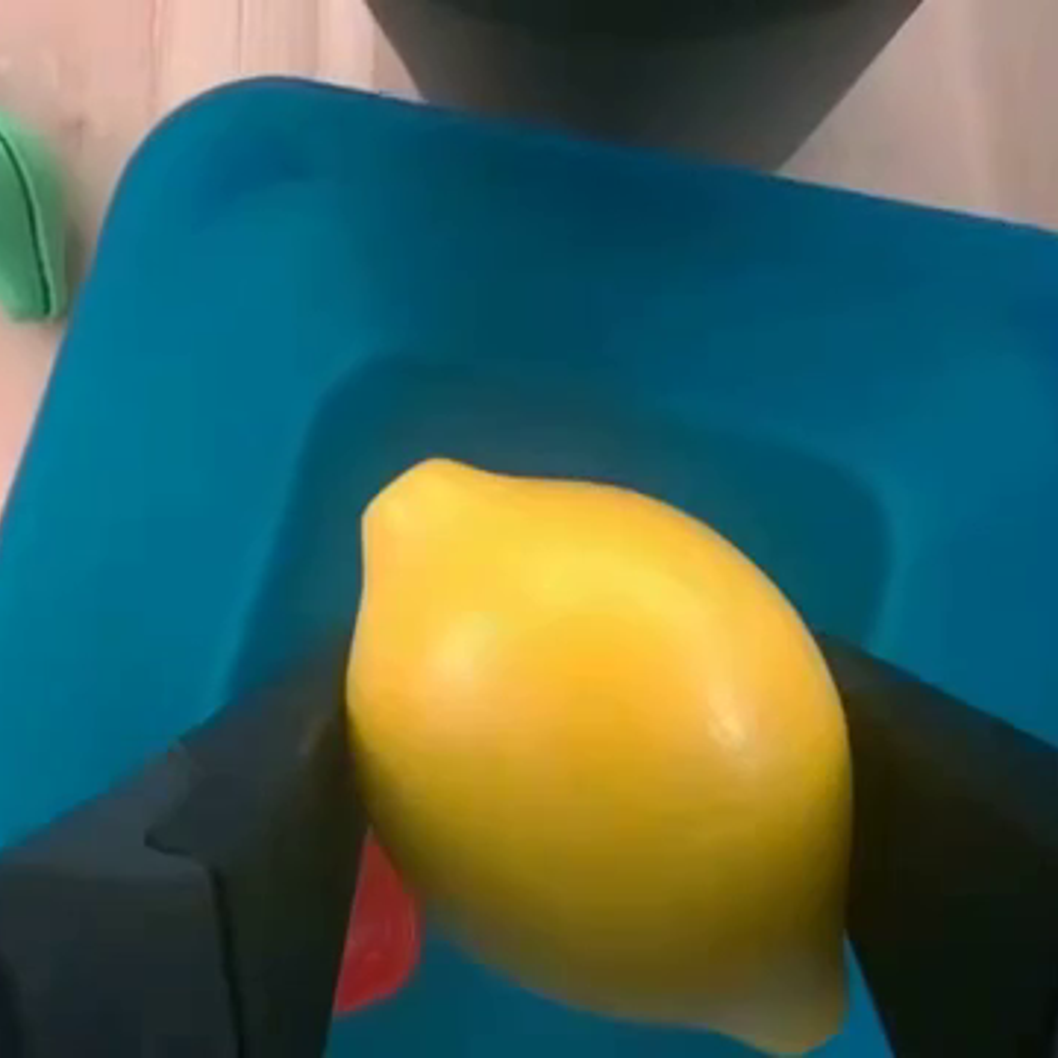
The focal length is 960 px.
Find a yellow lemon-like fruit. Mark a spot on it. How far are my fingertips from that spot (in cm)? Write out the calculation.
Where the fingertips would meet: at (562, 688), depth ≈ 10.9 cm
Yellow lemon-like fruit: at (601, 721), depth ≈ 7.7 cm
Ahead = object depth − fingertip depth = 7.7 − 10.9 = -3.2 cm
Right of the fingertips ≈ 0.0 cm
Down from the fingertips ≈ -0.3 cm
Total distance = √(ahead² + right² + down²) = √((-3.2)² + 0.0² + (-0.3)²) = 3.2 cm
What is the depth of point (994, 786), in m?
0.07
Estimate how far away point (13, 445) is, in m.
0.19
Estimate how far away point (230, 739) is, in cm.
7.3
